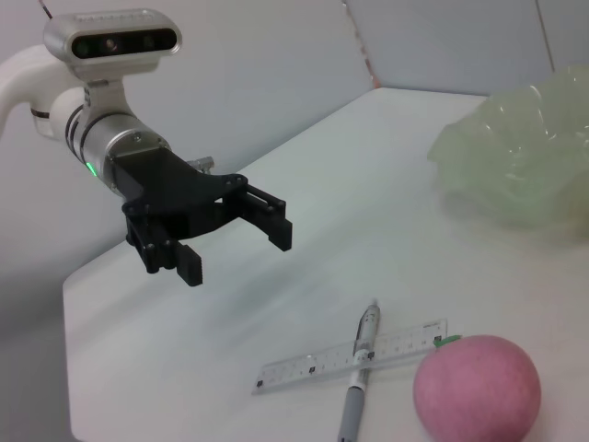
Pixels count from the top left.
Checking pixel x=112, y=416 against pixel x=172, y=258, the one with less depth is pixel x=172, y=258.
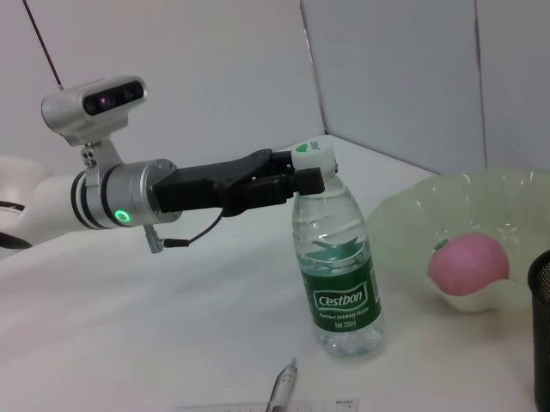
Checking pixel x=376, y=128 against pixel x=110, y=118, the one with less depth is pixel x=110, y=118.
